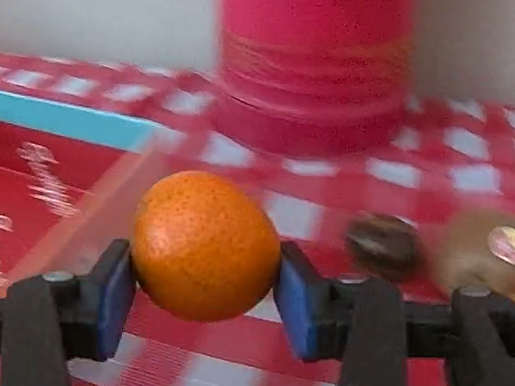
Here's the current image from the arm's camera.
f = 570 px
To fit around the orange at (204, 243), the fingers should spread 33 mm.
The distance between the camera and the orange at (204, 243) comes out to 117 mm.
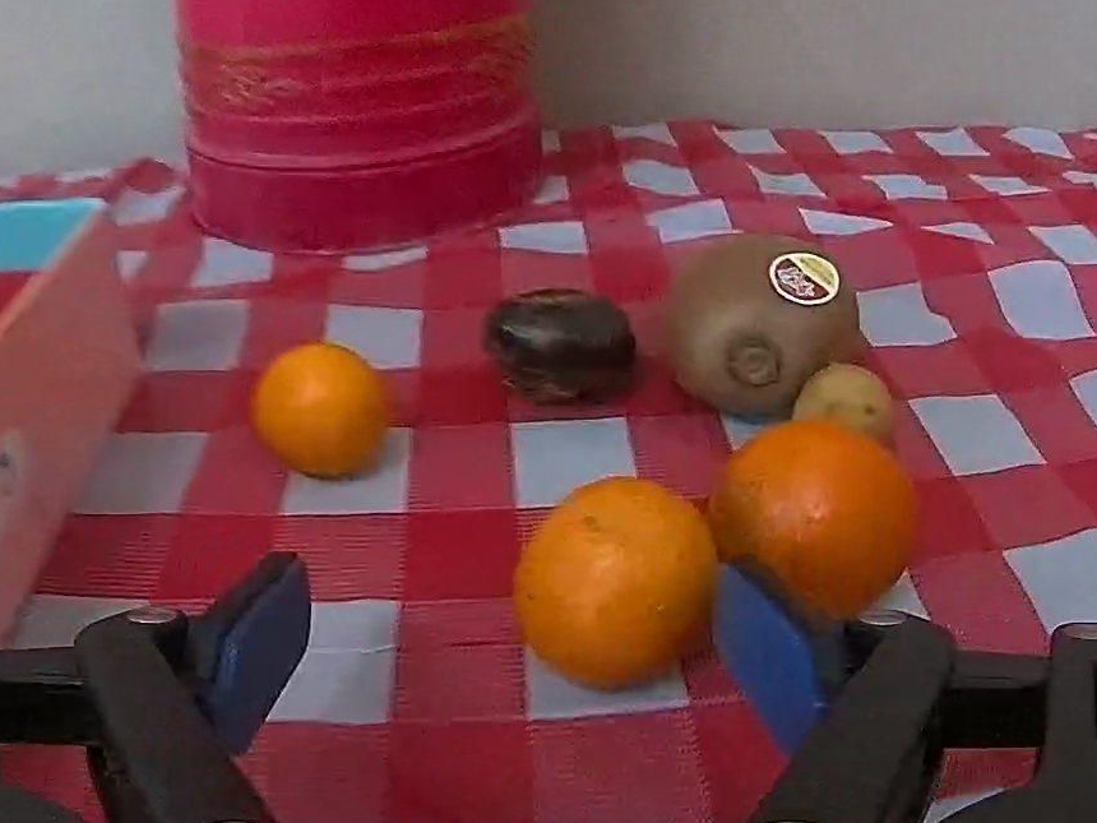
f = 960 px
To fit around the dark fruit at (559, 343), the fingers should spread 40 mm.
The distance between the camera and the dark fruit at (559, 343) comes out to 246 mm.
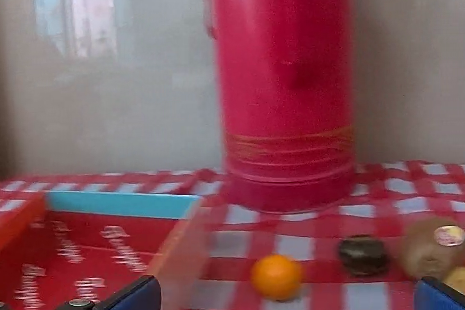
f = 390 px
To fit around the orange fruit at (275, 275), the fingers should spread 36 mm.
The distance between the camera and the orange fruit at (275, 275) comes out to 255 mm.
